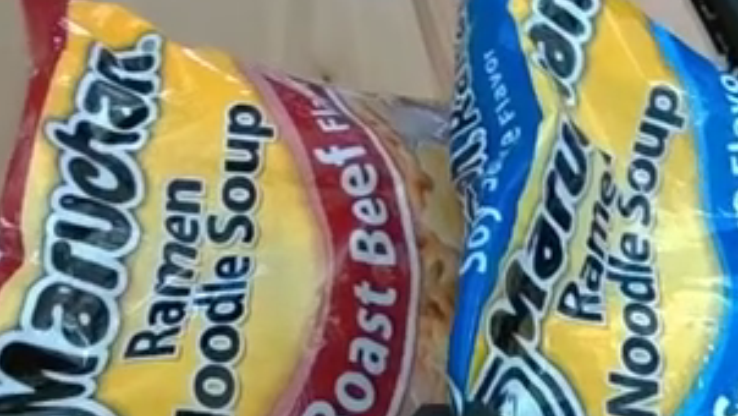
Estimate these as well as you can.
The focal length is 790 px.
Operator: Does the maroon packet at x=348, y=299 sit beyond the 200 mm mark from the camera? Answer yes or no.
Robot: no
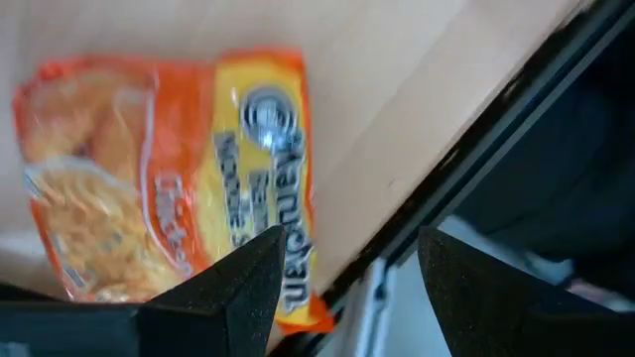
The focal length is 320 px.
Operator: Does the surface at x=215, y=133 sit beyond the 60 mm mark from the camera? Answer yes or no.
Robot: yes
